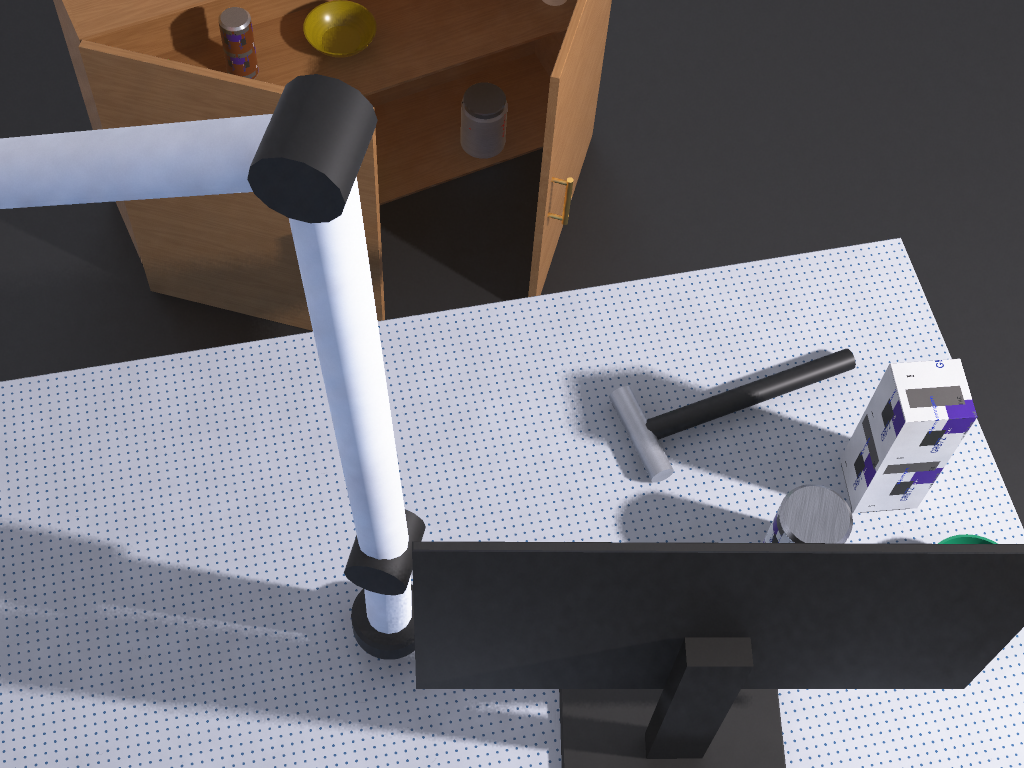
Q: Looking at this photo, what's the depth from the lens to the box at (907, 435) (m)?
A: Roughly 1.46 m from the viewpoint.
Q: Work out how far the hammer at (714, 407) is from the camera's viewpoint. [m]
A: The hammer at (714, 407) sits about 1.64 m away.
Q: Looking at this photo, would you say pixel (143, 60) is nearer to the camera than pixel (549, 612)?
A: nope
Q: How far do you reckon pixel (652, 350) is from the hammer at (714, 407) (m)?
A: It comes to 0.11 m.
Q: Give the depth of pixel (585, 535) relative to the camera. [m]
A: Pixel (585, 535) sits about 1.59 m away.
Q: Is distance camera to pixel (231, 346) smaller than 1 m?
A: nope
